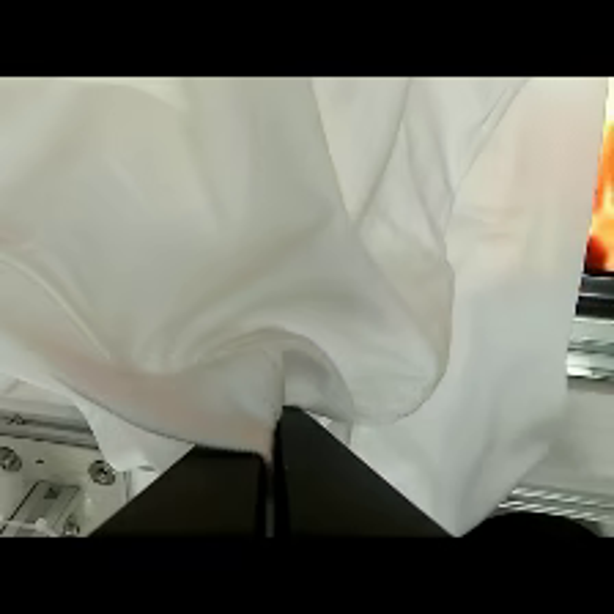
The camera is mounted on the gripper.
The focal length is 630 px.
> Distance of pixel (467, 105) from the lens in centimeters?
27.4 cm
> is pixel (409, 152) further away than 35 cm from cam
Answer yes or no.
no
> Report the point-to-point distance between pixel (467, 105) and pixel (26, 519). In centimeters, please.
37.1 cm
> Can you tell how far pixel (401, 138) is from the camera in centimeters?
27.3 cm
